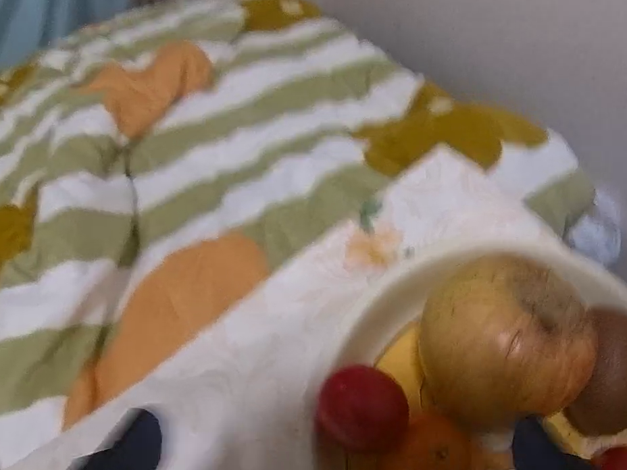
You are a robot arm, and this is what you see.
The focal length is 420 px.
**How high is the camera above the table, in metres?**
0.180 metres

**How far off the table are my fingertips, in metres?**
0.051 metres

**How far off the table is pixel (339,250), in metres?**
0.000 metres

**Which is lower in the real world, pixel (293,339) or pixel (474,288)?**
pixel (293,339)

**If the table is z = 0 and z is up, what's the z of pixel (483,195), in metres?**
0.017 metres

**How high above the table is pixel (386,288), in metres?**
0.038 metres

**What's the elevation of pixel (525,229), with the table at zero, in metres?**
0.018 metres

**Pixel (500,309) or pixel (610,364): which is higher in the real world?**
pixel (500,309)

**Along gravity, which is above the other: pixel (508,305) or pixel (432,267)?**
pixel (508,305)

